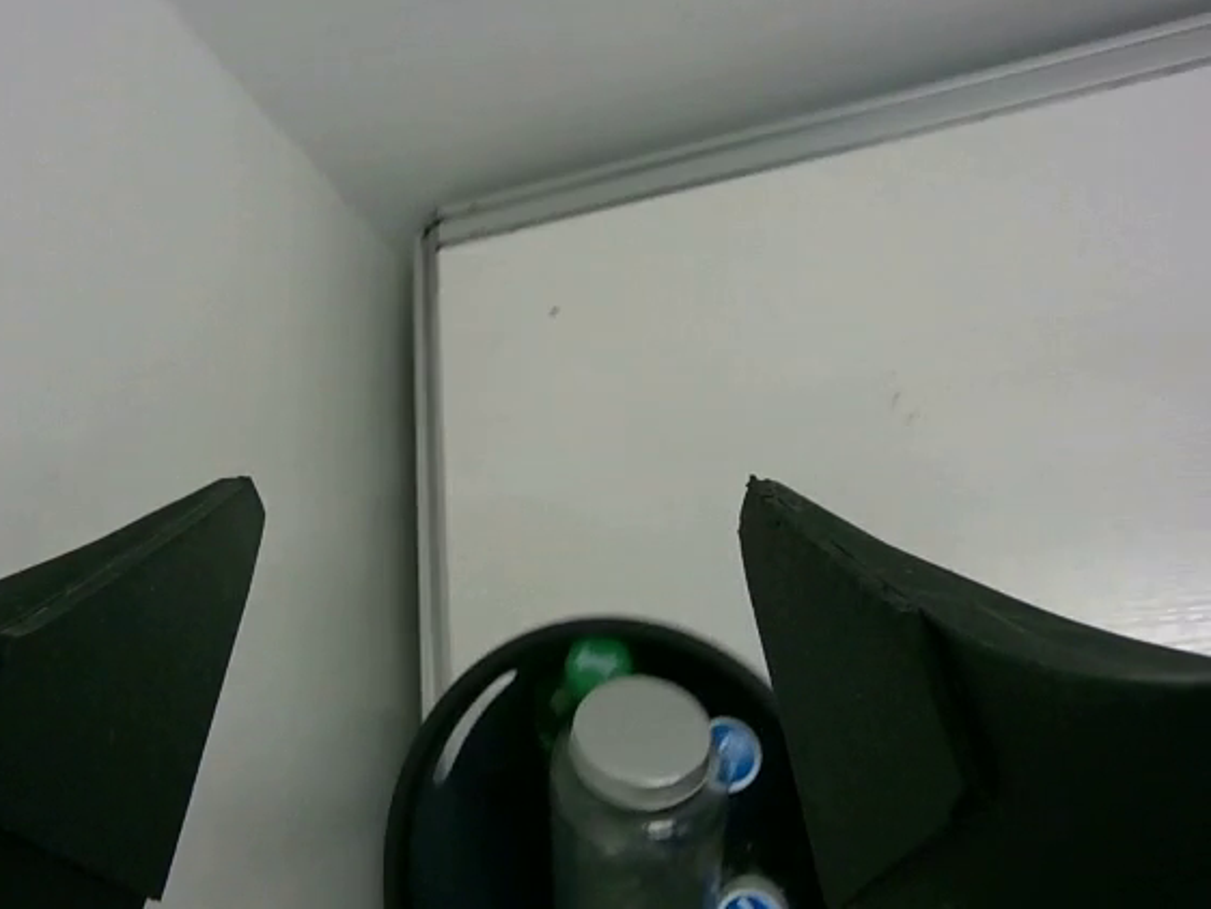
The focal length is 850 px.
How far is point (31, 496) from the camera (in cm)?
42.1
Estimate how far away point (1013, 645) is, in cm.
7.3
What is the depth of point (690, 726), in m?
0.335
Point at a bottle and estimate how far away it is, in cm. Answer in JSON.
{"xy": [638, 800], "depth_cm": 31.8}
